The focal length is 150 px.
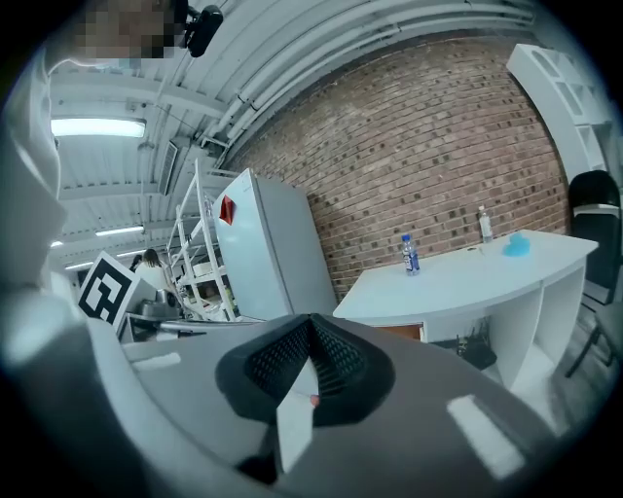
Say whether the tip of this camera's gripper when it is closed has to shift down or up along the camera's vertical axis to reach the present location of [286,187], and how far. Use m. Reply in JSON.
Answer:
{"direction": "up", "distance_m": 0.445}

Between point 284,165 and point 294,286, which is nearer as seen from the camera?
point 294,286

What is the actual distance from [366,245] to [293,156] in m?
1.024

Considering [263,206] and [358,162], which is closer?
[263,206]

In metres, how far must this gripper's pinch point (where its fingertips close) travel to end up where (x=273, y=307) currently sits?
0.725

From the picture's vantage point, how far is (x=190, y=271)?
150.1 centimetres

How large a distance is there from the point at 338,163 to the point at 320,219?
46.0cm

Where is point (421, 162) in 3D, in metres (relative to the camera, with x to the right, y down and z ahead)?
(0.703, -0.530, 0.756)

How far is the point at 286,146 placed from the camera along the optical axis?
1268 millimetres

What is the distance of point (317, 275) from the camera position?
3.342ft

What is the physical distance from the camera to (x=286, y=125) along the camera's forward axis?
1.229m

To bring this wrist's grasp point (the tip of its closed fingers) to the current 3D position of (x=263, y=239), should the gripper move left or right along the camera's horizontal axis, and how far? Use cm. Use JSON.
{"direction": "left", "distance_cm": 23.0}

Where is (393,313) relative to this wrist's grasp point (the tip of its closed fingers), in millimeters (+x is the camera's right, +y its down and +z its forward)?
(285, 181, 334)

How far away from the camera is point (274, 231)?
762 millimetres

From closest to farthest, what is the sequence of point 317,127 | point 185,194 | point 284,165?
point 317,127 → point 284,165 → point 185,194

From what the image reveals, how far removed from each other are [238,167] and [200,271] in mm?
1368

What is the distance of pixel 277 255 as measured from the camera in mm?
748

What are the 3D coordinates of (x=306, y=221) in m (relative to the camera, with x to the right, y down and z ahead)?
(-0.042, -0.173, 1.062)

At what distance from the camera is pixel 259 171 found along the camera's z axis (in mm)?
1504

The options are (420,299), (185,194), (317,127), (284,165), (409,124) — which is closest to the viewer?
(420,299)

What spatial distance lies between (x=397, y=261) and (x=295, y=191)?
2.871 feet

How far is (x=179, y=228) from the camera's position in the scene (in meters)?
1.490

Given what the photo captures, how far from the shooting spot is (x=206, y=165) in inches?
67.09

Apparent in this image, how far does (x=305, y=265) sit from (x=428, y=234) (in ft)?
2.702

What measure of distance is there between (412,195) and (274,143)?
1.382 m

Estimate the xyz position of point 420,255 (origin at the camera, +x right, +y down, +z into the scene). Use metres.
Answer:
(0.714, 0.068, 0.852)
